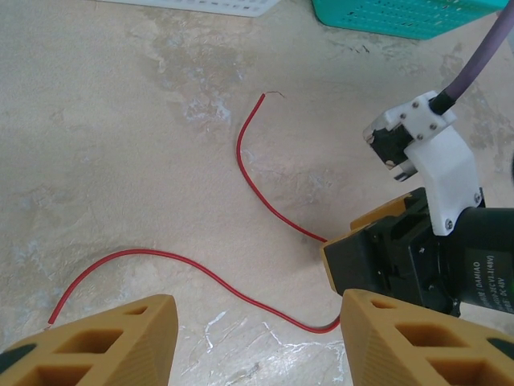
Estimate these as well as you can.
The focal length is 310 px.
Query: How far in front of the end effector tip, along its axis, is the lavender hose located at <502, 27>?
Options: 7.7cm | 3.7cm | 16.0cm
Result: 7.7cm
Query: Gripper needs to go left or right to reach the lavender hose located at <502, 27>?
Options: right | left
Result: right
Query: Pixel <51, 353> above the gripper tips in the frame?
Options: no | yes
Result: no
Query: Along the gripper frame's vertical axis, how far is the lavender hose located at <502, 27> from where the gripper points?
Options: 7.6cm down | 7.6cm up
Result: 7.6cm up
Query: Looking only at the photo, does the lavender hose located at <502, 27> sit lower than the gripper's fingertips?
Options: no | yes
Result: no
